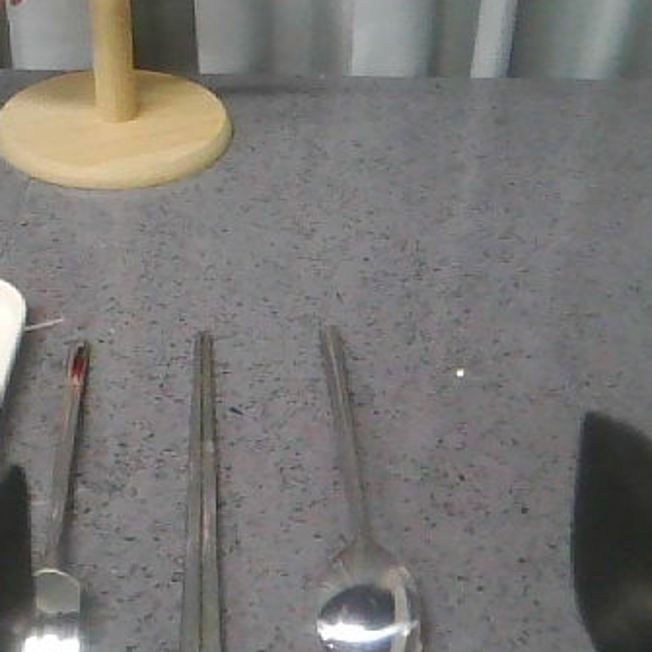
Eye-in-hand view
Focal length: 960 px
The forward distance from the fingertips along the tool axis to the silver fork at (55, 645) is 15.5 centimeters.
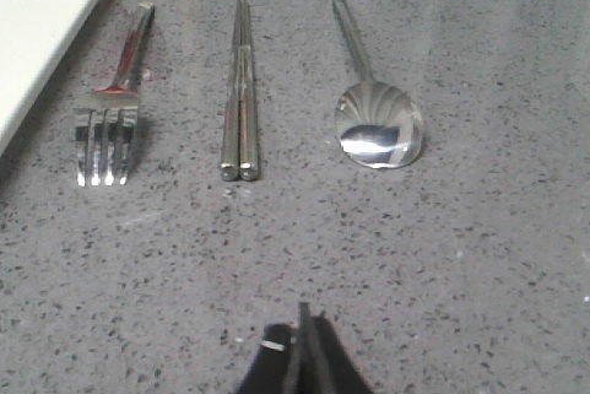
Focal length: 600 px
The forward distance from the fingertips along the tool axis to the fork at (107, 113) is 13.9 centimeters.
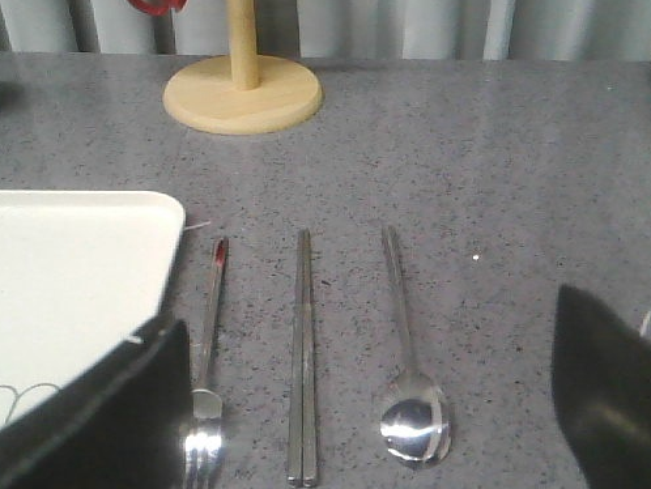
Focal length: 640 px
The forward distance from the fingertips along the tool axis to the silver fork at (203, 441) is 15.6 centimeters.
